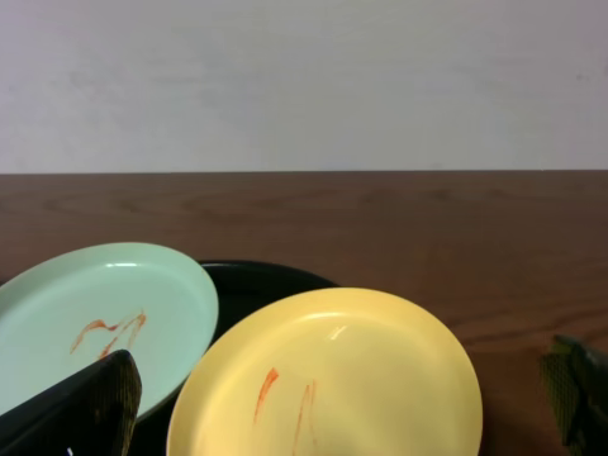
Prompt: Find the distance between point x=4, y=399 and point x=337, y=260.
1. 162 mm 2. 280 mm 3. 55 mm 4. 94 mm
Response: 2. 280 mm

Prompt: Point x=337, y=260: less than 300 mm from camera?
1. Yes 2. No
Response: 2. No

Prompt: What's the distance to point x=442, y=214 from the camera position?
1. 268 mm 2. 483 mm 3. 149 mm 4. 870 mm
Response: 2. 483 mm

Prompt: So how far away from us is point x=457, y=323 in this picture?
1. 330 mm 2. 223 mm 3. 718 mm 4. 487 mm
Response: 1. 330 mm

Prompt: Depth of point x=4, y=399 from the viewer?
1. 172 mm 2. 281 mm 3. 459 mm
Response: 2. 281 mm

